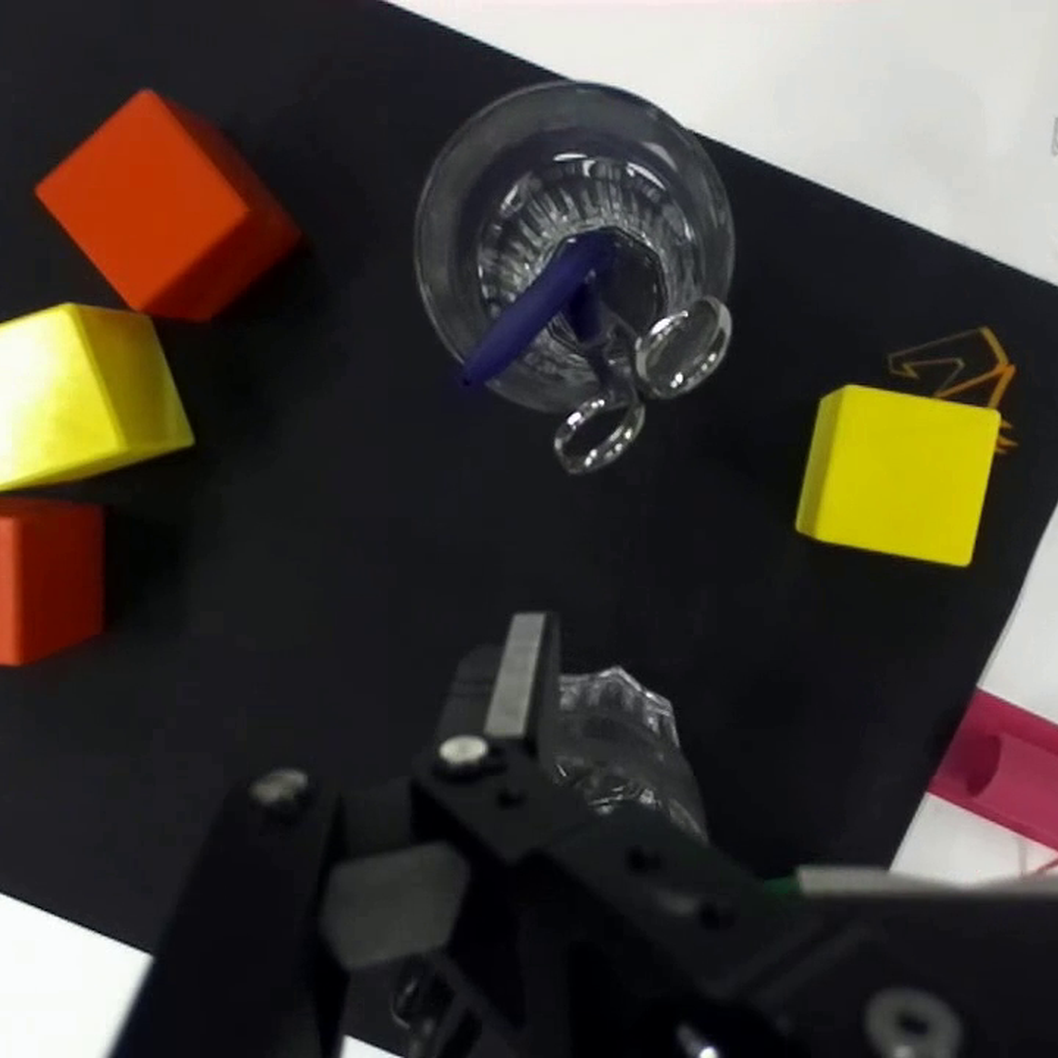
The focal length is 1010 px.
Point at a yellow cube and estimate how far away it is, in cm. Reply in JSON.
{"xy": [62, 387], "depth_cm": 32.2}
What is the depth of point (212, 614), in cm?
38.3
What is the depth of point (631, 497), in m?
0.37
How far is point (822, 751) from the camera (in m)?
0.38
